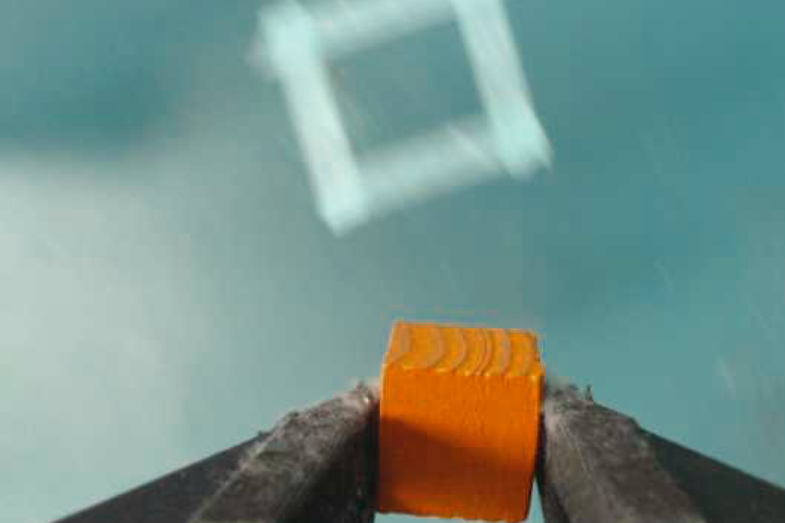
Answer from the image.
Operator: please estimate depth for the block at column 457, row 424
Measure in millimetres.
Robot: 134
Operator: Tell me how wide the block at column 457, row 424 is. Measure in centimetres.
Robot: 2.2
